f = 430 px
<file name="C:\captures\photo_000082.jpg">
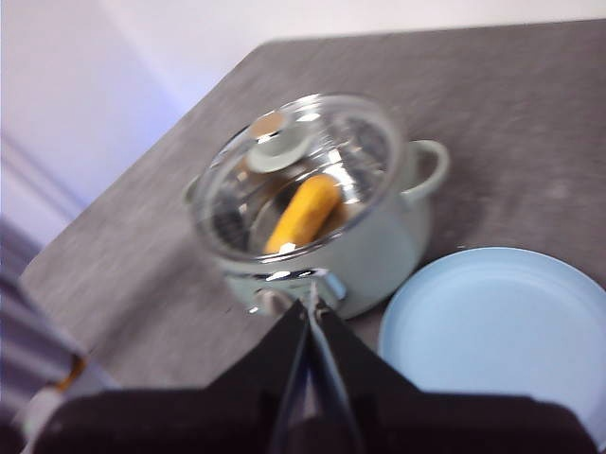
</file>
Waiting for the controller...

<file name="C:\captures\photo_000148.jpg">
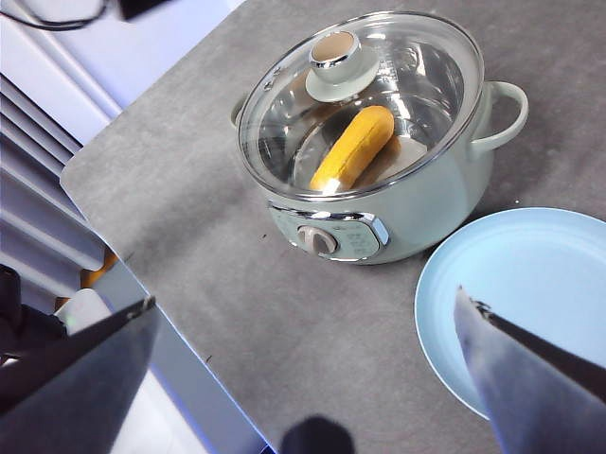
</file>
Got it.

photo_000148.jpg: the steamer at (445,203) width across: 24.6 cm
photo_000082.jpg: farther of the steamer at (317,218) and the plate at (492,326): the steamer
